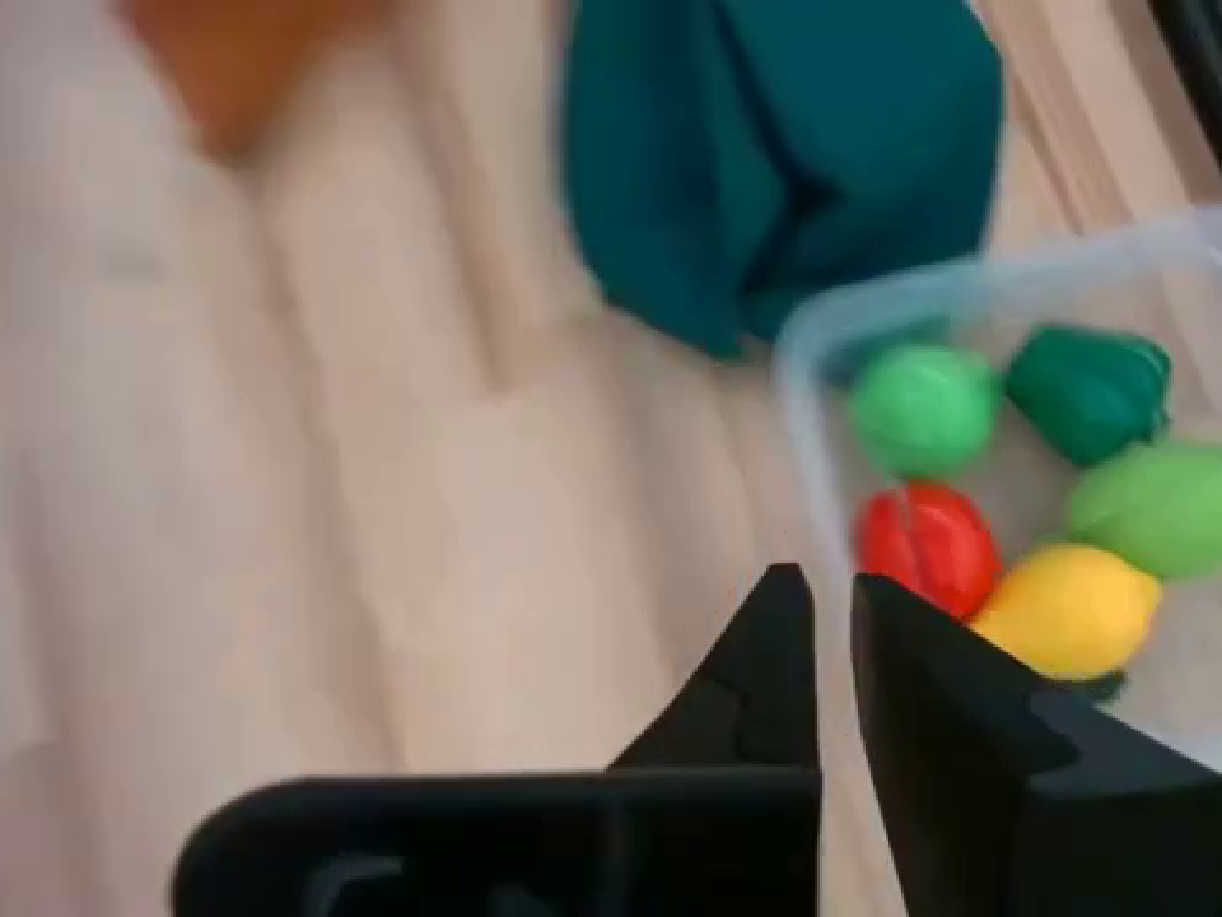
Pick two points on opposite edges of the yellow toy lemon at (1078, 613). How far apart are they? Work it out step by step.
Actual size ≈ 4.5 cm
Edge pixels: (1010, 571), (1137, 650)
Size in pixels = √((1137 - 1010)² + (650 - 571)²) = 150 px
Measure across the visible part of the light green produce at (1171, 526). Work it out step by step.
Actual size ≈ 4.7 cm
Edge pixels: (1166, 579), (1180, 442)
Size in pixels = √((1180 - 1166)² + (579 - 442)²) = 138 px
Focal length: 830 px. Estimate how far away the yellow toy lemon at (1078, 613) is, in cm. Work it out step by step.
Distance from the camera = focal length · actual size / size in pixels = 830 · 4.5 / 150 = 24.9 cm
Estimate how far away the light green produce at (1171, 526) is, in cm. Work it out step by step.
Distance from the camera = focal length · actual size / size in pixels = 830 · 4.7 / 138 = 28.3 cm
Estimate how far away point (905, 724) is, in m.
0.078
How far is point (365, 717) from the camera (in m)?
0.323
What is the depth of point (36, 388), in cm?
35.0
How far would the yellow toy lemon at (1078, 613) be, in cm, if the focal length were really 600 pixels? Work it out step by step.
Distance from the camera = focal length · actual size / size in pixels = 600 · 4.5 / 150 = 18.0 cm
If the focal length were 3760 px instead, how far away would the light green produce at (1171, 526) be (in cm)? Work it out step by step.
Distance from the camera = focal length · actual size / size in pixels = 3760 · 4.7 / 138 = 128.1 cm
